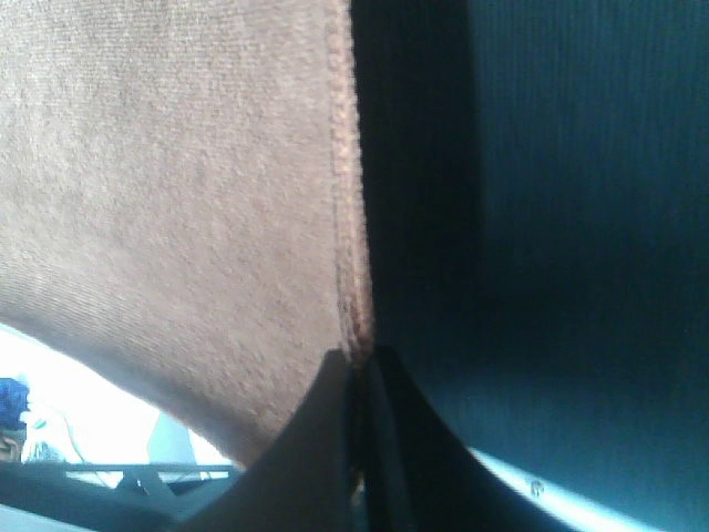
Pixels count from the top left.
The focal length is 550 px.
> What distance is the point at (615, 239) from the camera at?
11.2 centimetres
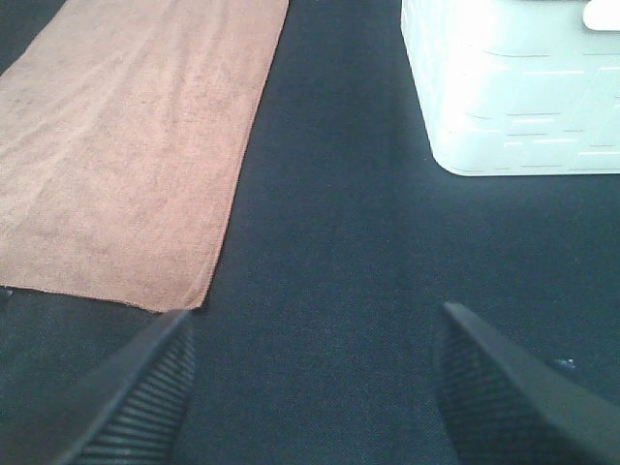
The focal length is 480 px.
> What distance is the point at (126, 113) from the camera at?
54.1 centimetres
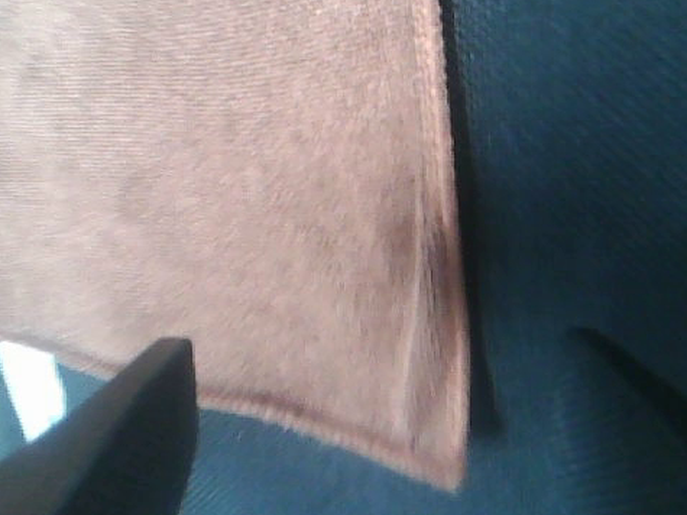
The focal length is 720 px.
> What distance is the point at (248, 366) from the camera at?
18.3 centimetres
